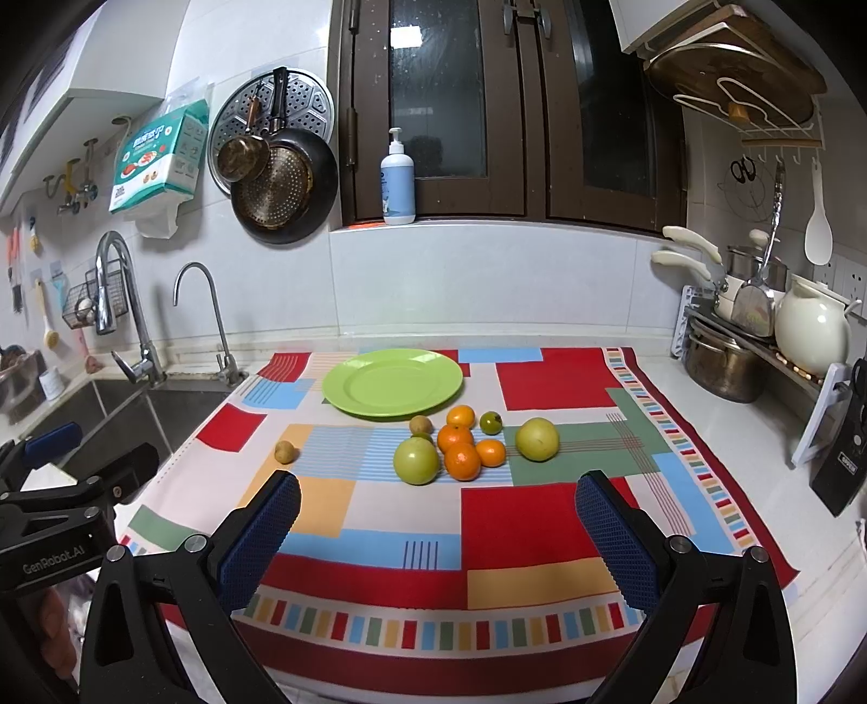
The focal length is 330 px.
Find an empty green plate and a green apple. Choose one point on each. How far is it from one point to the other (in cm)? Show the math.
Empty green plate: at (392, 382), depth ≈ 53.3 cm
Green apple: at (416, 461), depth ≈ 32.5 cm
Difference in the image plane ≈ 8.9 cm
Depth difference = 53.3 - 32.5 = 20.8 cm
Total distance = √(difference in the image plane² + depth difference²) = √(8.9² + 20.8²) = 22.6 cm
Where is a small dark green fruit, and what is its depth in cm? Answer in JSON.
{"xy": [491, 423], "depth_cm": 40.3}
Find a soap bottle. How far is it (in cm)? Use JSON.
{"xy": [397, 184], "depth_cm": 51.6}
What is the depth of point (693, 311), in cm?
50.9
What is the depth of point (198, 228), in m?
0.532
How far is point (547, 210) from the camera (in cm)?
58.2
